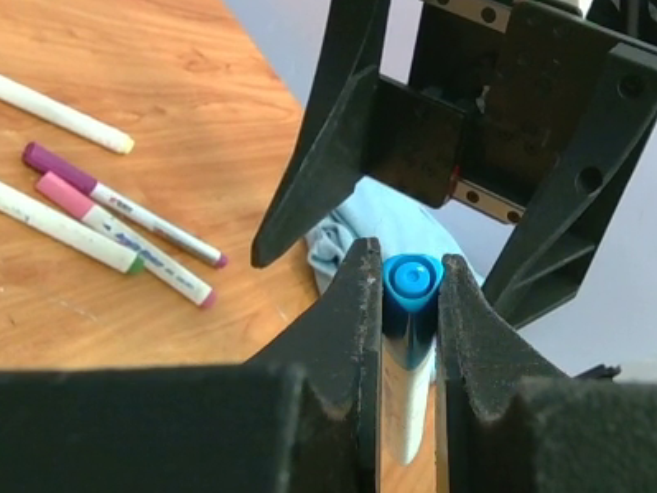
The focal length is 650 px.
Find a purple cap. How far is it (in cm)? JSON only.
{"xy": [38, 159], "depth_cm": 36.1}
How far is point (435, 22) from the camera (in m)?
0.257
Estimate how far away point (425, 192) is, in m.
0.280
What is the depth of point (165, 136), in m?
0.497
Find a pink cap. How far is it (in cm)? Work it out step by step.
Position in the image: (53, 187)
Opposite edges: (42, 178), (86, 212)
Apparent size = sqrt((86 - 42)**2 + (212 - 178)**2) = 56 px
Actual size ~ 3.0 cm
Depth = focal length * actual size / apparent size = 650 * 3.0 / 56 = 34.8 cm
